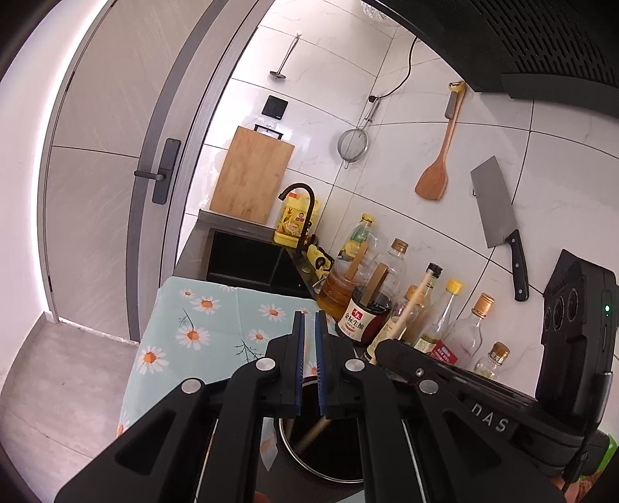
I want to know how far the cleaver is from the camera. Measure in cm. Roughly is fine. Digits only.
Answer:
35
Quick one: depth of the spot at <435, 339> (cm)? Roughly is fine. Digits only.
Answer:
39
Distance of the wooden spatula from the lens (cm)? Roughly is fine. Digits only.
Answer:
51
The spot at <503, 216> — depth (cm)? Roughly is fine. Digits only.
Answer:
34
Is the spot at <344, 396> or the strainer the nearer one?
Answer:
spot at <344, 396>
